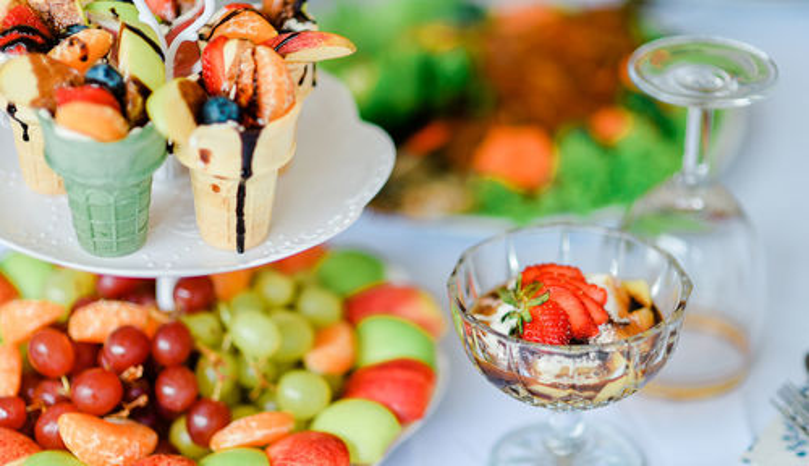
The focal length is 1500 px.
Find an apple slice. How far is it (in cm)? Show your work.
Pixel: (311, 46)
Endpoints: (266, 44), (355, 47)
Apparent size = sqrt((355 - 266)^2 + (47 - 44)^2) = 89 px
Real size ≈ 3.8 cm
Distance = focal length * real size / apparent size = 1500 * 3.8 / 89 = 64.0 cm
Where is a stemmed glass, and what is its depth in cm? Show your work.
Pixel: (704, 211)
Endpoints: (694, 36), (714, 392)
Apparent size = sqrt((714 - 694)^2 + (392 - 36)^2) = 357 px
Real size ≈ 18.1 cm
Distance = focal length * real size / apparent size = 1500 * 18.1 / 357 = 76.1 cm
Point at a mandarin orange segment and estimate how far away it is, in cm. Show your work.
Pixel: (253, 431)
Endpoints: (211, 442), (293, 419)
Apparent size = sqrt((293 - 211)^2 + (442 - 419)^2) = 85 px
Real size ≈ 3.8 cm
Distance = focal length * real size / apparent size = 1500 * 3.8 / 85 = 67.1 cm
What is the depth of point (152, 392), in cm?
69.1
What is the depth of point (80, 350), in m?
0.695
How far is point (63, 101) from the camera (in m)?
0.599
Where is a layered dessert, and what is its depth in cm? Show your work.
Pixel: (567, 337)
Endpoints: (476, 334), (657, 337)
Apparent size = sqrt((657 - 476)^2 + (337 - 334)^2) = 181 px
Real size ≈ 7.6 cm
Distance = focal length * real size / apparent size = 1500 * 7.6 / 181 = 63.0 cm
